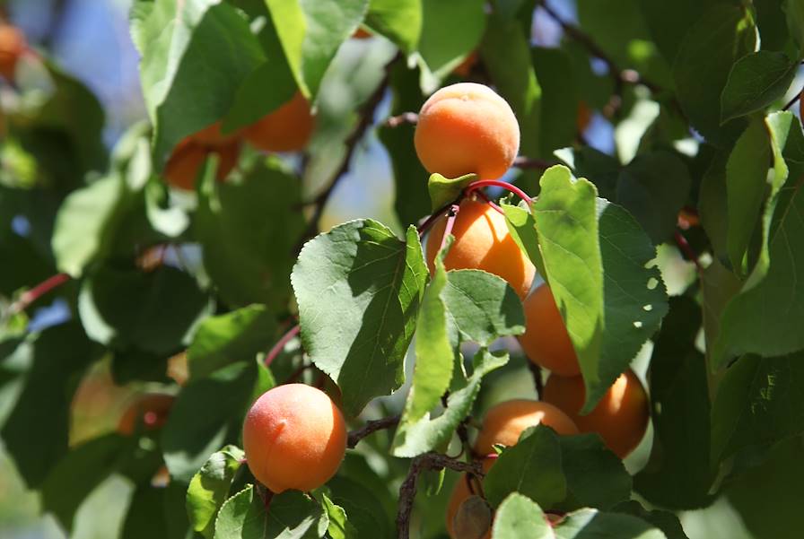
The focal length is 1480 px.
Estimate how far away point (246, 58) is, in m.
0.660
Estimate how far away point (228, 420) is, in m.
0.670
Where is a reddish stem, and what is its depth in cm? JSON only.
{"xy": [498, 185], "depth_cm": 55.1}
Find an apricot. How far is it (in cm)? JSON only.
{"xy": [607, 412], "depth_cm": 60.8}
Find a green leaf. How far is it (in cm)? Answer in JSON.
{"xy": [594, 275], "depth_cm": 50.5}
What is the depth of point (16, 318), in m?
0.860
